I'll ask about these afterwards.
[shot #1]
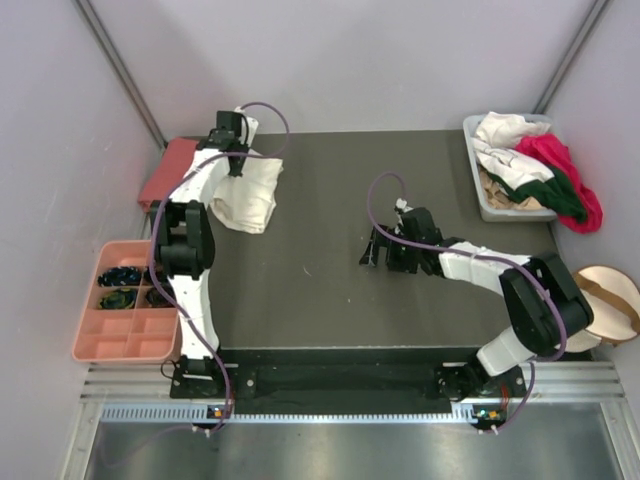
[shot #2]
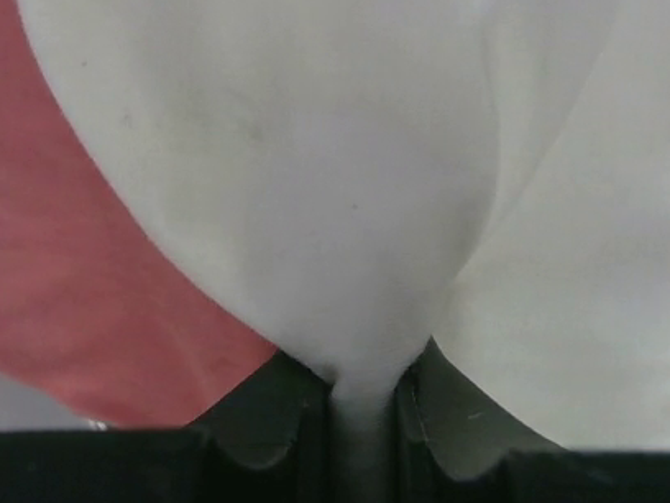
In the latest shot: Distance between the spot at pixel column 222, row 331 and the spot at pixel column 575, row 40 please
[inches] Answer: 6.6 inches
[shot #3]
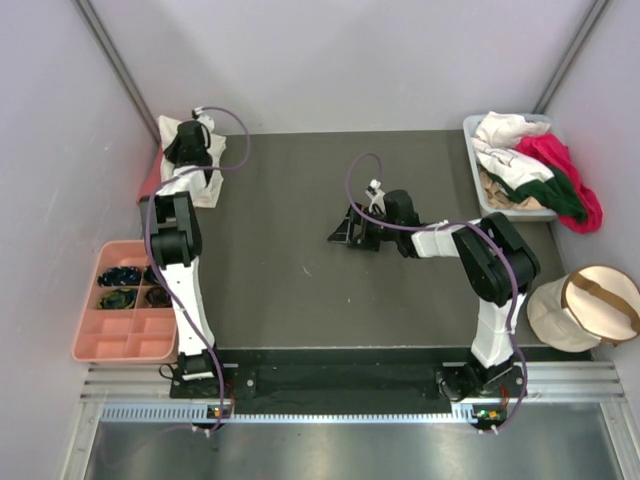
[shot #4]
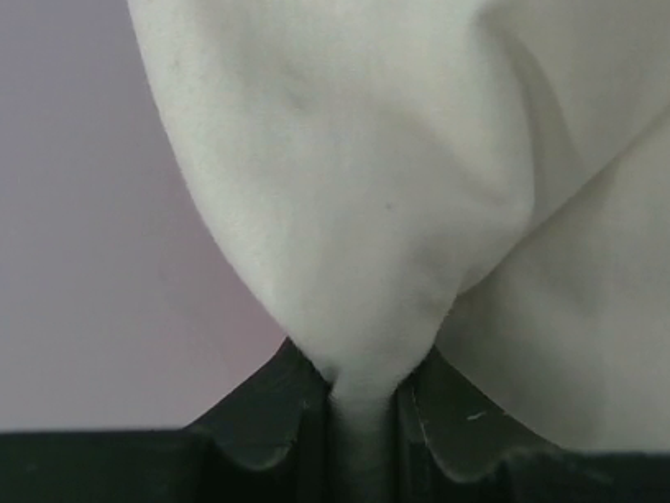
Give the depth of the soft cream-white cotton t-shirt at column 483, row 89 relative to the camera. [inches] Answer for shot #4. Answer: 5.2 inches
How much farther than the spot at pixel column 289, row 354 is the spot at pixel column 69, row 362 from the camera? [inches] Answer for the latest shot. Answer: 4.7 inches
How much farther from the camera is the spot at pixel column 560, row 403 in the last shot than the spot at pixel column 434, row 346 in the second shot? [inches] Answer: 2.0 inches
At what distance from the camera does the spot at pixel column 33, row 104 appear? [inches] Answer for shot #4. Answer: 8.1 inches
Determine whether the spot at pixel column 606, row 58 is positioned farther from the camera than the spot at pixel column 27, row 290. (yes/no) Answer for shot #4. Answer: no
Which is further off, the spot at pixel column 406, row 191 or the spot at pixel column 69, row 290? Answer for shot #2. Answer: the spot at pixel column 69, row 290
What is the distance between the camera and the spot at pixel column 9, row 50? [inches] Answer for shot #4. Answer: 7.8 inches
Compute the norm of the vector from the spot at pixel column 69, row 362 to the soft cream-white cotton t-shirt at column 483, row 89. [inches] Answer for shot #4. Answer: 6.8 inches
